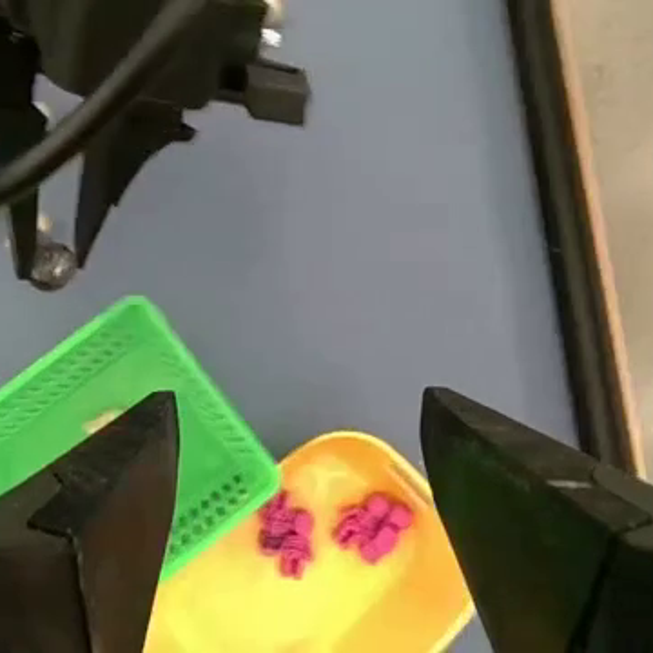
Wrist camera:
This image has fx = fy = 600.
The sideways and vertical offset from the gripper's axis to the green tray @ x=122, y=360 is 7.5 centimetres left and 7.6 centimetres down.
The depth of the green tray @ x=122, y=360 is 32.1 centimetres.
